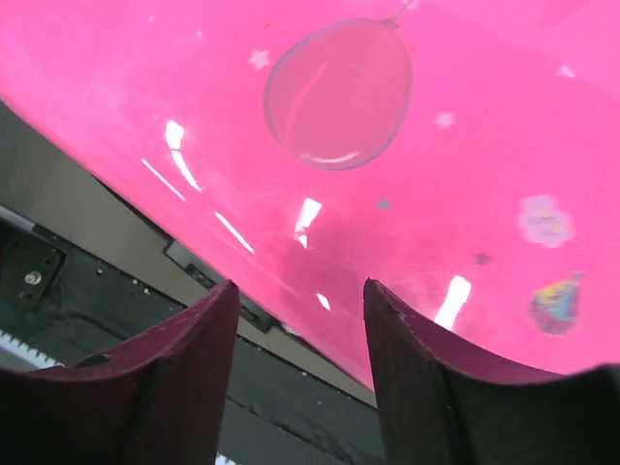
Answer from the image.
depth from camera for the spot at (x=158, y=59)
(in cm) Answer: About 17.9 centimetres.
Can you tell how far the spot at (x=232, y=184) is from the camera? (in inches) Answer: About 7.0 inches.
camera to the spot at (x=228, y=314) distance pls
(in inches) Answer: About 5.0 inches.
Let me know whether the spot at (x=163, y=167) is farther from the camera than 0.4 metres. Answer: No.
